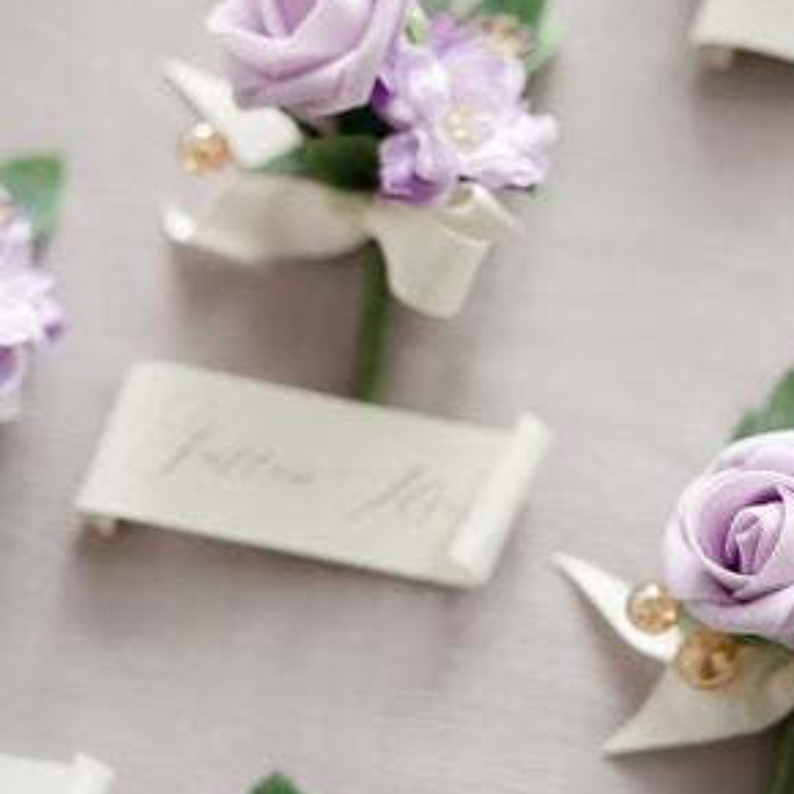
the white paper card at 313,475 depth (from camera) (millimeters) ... 461
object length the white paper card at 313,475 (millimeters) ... 74
